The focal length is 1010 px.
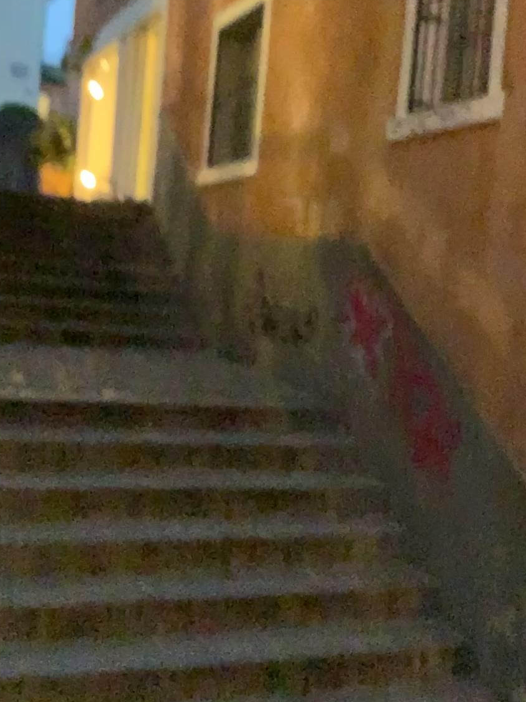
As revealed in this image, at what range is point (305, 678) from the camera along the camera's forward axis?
428 cm

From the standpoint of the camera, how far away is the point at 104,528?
15.0ft

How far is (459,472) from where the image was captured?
477cm

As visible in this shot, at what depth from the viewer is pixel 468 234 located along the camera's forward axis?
4.82 meters

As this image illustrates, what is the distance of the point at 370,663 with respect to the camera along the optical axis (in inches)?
173

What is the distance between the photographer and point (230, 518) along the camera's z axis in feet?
16.0

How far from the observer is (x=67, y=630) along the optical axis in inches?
163

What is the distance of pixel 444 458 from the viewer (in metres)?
4.90

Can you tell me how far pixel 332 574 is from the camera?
4.78 meters
